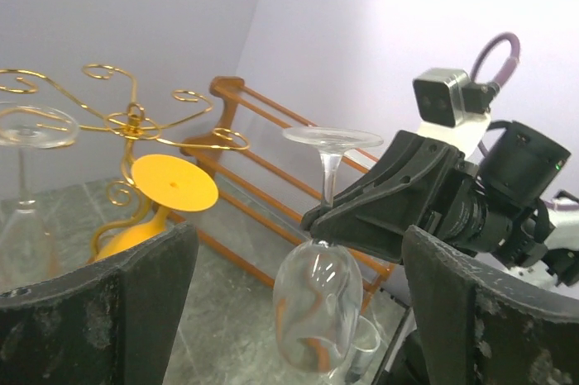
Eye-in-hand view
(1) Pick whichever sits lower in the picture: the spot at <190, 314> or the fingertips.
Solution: the spot at <190, 314>
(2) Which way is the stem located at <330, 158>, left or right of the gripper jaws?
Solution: right
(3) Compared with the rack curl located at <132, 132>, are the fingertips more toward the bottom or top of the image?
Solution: bottom
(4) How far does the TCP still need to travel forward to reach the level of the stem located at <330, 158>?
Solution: 88 millimeters
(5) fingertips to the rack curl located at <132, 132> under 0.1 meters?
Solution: no
